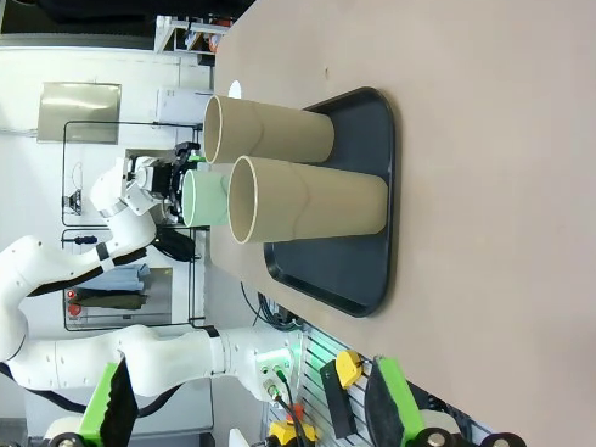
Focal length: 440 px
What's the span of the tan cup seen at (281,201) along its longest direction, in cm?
Estimated 17 cm.

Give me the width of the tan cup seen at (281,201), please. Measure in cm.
Roughly 7 cm.

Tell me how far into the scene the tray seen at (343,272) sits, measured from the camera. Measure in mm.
Estimated at 545 mm.

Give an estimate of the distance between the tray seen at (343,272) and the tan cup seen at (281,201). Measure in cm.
About 19 cm apart.

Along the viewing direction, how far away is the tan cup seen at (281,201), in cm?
The depth is 40 cm.

